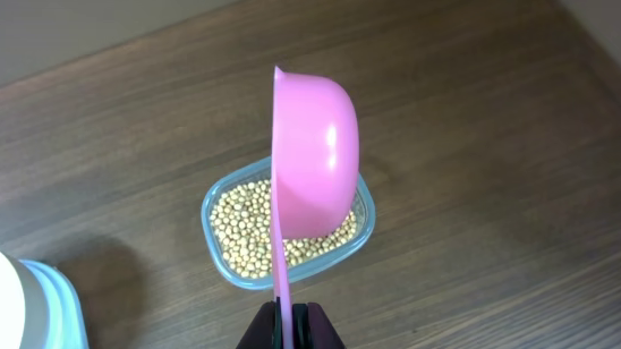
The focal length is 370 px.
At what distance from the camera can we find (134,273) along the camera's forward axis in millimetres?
396

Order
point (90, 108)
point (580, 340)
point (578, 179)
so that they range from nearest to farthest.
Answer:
1. point (580, 340)
2. point (578, 179)
3. point (90, 108)

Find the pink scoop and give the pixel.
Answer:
(318,163)

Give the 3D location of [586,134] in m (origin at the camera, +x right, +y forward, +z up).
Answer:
(0.336, 0.462, 0.049)

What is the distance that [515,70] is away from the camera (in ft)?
1.63

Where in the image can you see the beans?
[237, 226]

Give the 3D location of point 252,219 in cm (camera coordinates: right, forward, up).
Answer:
(-5.8, 35.8, -4.4)

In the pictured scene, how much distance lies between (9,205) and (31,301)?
19.3cm

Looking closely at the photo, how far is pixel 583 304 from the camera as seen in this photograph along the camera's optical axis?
0.39 m

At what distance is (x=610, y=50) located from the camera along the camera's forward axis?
50.9 centimetres

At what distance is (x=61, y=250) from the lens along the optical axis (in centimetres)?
40.5

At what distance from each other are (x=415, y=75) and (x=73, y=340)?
0.50 meters

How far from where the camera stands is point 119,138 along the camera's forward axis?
46.1 cm

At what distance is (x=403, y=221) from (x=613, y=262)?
0.732 ft

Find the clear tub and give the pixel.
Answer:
[207, 206]

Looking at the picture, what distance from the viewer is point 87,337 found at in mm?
370

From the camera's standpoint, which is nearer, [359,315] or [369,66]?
[359,315]

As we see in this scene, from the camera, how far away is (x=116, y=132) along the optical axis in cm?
46.4

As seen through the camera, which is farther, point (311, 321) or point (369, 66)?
point (369, 66)

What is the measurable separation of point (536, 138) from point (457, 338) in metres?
0.26
